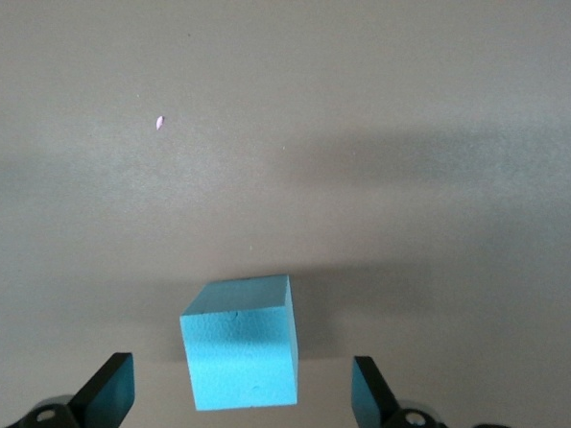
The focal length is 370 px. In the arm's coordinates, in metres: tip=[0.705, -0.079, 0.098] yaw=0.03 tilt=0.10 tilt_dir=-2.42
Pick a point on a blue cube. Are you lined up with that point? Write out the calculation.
Blue cube: at (242, 343)
Where the gripper would land: (254, 335)
Error right in the picture: about -0.007 m
Error up in the picture: about -0.005 m
Picture right, in the arm's axes = (cos(yaw), sin(yaw)) = (cos(0.03), sin(0.03)) = (1.000, 0.030)
Picture up, in the arm's axes = (-sin(yaw), cos(yaw)) = (-0.030, 1.000)
Move = error right * picture right + error up * picture up = -0.007 * (1.000, 0.030) + (-0.005) * (-0.030, 1.000) = (-0.007, -0.005) m
Target = tip + move = (0.705, -0.079) + (-0.007, -0.005) = (0.698, -0.084) m
Length of the move = sqrt((-0.007)^2 + (-0.005)^2) = 0.009 m
Lined up (within 0.02 m)? 0.009 < 0.02, so yes
